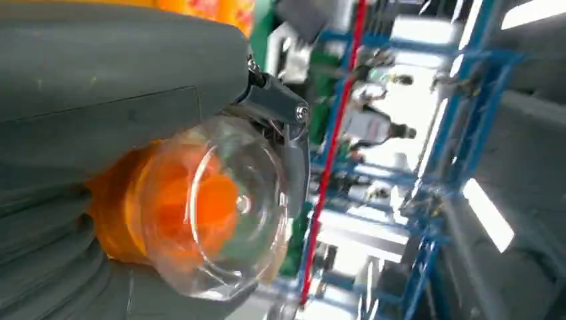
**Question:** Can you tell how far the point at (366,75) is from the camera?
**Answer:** The camera sees the point at (366,75) at a depth of 3.058 m.

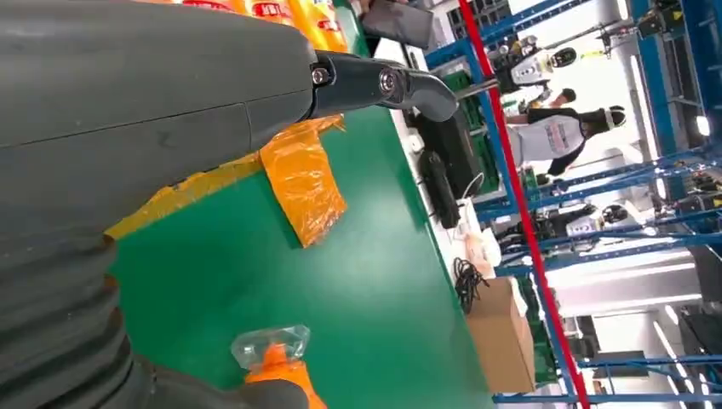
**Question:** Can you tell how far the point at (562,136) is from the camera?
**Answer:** The camera sees the point at (562,136) at a depth of 2.059 m.

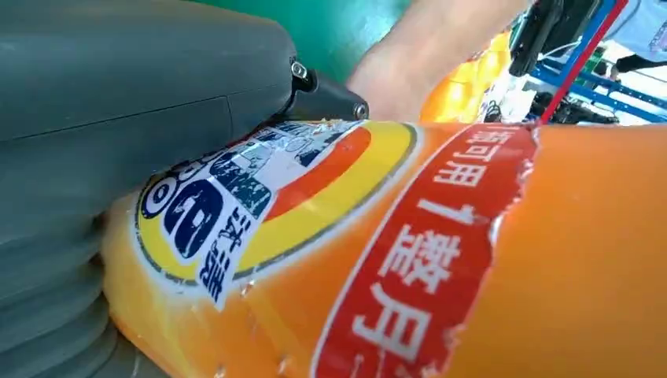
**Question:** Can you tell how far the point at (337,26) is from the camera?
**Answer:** The camera sees the point at (337,26) at a depth of 0.291 m.

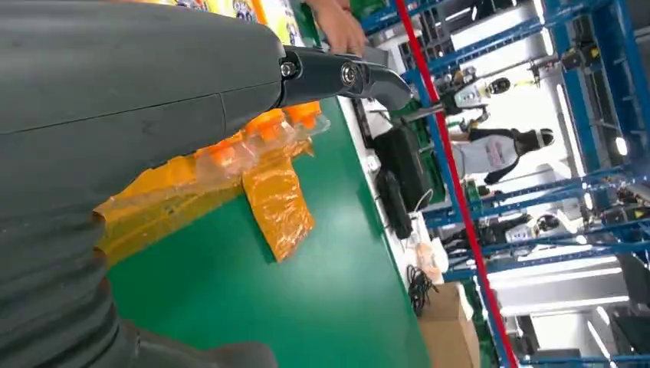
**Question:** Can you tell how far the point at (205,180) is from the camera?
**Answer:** The camera sees the point at (205,180) at a depth of 0.338 m.

